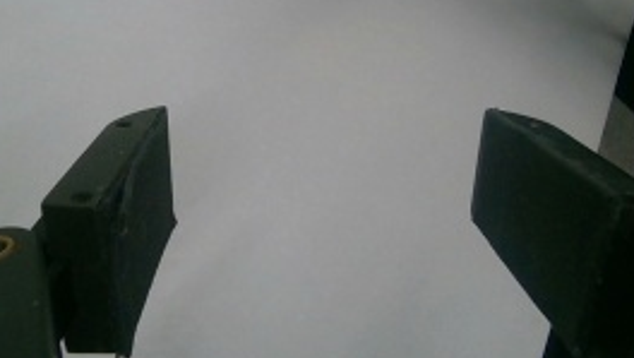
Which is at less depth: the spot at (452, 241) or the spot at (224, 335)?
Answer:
the spot at (224, 335)
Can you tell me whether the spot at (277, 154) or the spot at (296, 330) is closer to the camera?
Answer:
the spot at (296, 330)
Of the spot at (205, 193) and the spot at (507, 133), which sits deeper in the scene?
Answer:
the spot at (205, 193)
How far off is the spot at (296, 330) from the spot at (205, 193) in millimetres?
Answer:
58 mm
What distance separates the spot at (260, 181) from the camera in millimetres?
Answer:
202 mm
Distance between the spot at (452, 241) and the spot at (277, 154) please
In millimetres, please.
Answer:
85 mm
